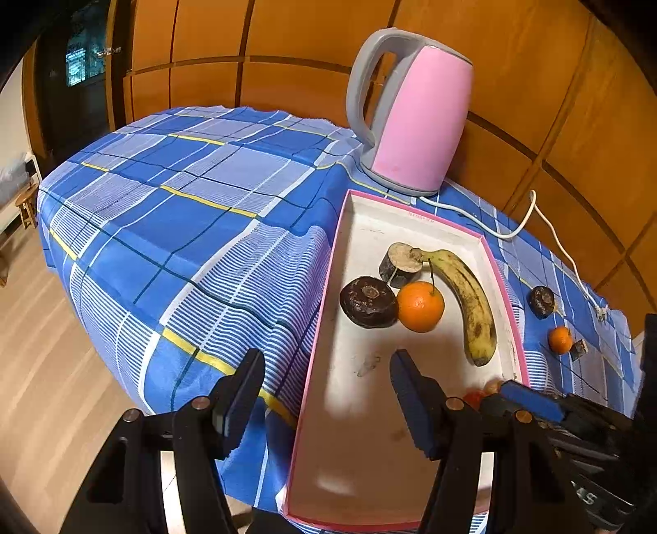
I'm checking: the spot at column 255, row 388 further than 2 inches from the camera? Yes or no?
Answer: yes
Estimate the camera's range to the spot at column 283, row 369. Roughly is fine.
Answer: Its depth is about 14 centimeters.
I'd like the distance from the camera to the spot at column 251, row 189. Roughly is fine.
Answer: 29 centimeters or so.
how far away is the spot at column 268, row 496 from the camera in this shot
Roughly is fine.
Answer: Its depth is about 12 centimeters.
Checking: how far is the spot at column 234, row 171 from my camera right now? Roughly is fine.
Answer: Roughly 31 centimeters.
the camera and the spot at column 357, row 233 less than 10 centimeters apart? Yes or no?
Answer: no
